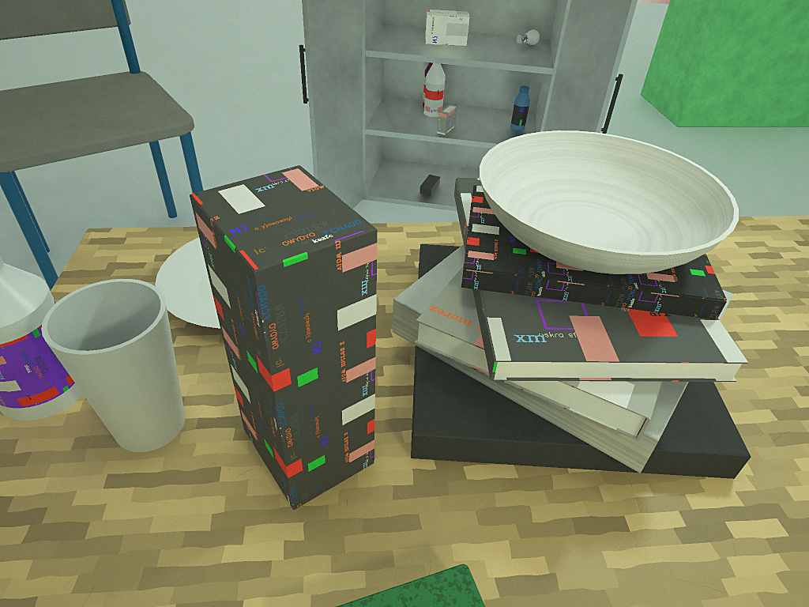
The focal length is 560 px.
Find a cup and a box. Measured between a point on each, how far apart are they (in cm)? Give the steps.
Cup: pixel (126, 370), depth ≈ 34.6 cm
Box: pixel (295, 322), depth ≈ 27.9 cm
Gap across the image ≈ 12.2 cm
Depth gap = 34.6 - 27.9 = 6.7 cm
Distance = sqrt(gap across the image^2 + depth gap^2) = sqrt(12.2^2 + 6.7^2) = 13.9 cm
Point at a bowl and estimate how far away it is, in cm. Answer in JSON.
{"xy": [606, 201], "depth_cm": 45.3}
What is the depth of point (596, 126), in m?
1.417
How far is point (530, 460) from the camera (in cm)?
40.7
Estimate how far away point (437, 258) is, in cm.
55.6
